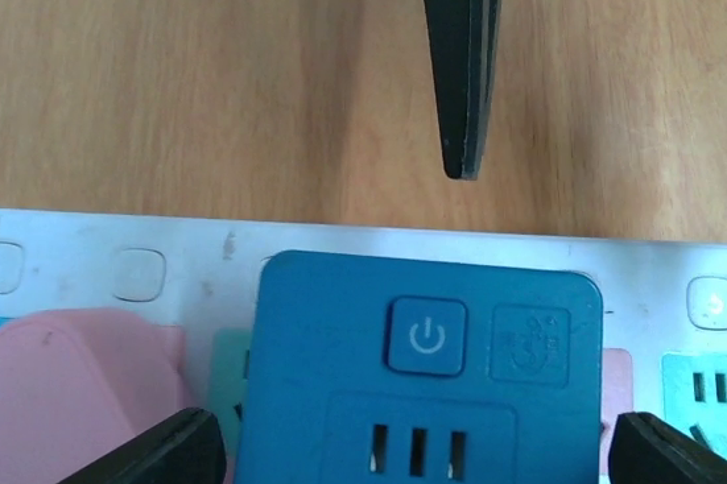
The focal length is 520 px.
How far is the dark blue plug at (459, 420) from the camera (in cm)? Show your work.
Actual size ≈ 5.7 cm
Endpoints: (246, 414), (600, 424)
Size in the image = √((600 − 246)² + (424 − 414)²) = 354 px
Depth = focal length × actual size / size in the image = 520 × 5.7 / 354 = 8.4 cm
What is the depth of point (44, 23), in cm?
20.0
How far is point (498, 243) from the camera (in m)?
0.15
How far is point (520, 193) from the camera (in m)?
0.19
